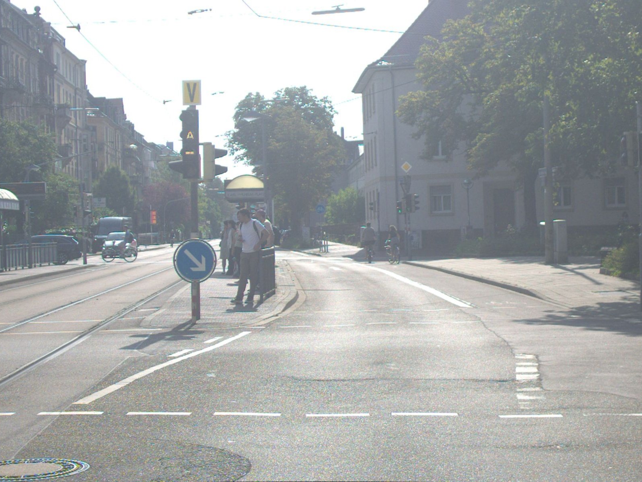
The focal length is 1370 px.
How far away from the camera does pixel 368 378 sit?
13.3 meters

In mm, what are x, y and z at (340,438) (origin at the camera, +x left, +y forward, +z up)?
(-135, 9565, -1358)

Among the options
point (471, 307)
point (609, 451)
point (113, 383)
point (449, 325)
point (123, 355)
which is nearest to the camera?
point (609, 451)

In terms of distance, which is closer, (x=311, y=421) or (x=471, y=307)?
(x=311, y=421)

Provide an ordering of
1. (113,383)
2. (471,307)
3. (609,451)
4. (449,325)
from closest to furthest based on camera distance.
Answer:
(609,451) → (113,383) → (449,325) → (471,307)

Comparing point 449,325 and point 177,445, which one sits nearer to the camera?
point 177,445

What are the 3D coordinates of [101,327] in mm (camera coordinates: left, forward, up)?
(3360, 21047, -1308)

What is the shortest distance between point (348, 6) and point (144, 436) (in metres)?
34.8

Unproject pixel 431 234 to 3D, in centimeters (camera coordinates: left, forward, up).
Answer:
(-614, 7613, 36)

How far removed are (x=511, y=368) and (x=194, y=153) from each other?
8.38 m

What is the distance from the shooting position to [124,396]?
39.7ft

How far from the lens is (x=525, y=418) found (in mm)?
10734

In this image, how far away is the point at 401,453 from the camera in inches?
355

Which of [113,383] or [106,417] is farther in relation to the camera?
[113,383]

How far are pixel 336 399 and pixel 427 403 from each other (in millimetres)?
839

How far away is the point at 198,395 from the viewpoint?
12.2 metres

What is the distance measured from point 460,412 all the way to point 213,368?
164 inches

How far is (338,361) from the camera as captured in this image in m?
15.3

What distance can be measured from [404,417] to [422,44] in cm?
6810

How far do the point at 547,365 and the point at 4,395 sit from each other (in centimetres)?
572

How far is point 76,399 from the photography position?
1179 cm

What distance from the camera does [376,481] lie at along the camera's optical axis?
26.5 ft

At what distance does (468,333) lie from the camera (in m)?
19.0
